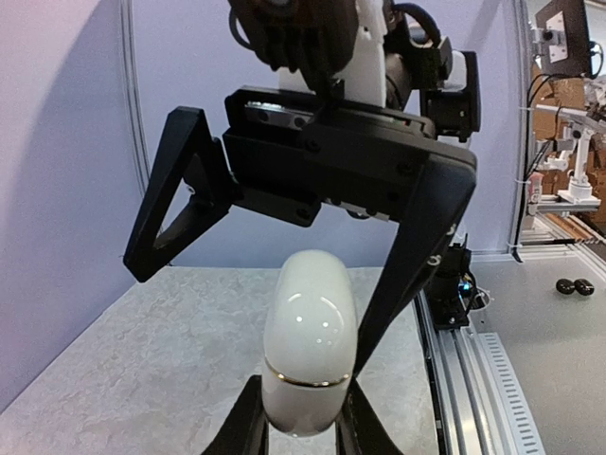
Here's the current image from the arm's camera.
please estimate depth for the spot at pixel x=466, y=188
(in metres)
0.095 m
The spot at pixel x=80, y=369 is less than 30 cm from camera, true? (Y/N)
N
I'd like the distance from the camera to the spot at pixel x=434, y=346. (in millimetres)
491 mm
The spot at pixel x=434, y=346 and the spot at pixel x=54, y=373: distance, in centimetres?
71.3 cm
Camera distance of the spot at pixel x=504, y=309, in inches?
21.3 in
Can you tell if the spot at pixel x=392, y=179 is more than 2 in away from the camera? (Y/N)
Y
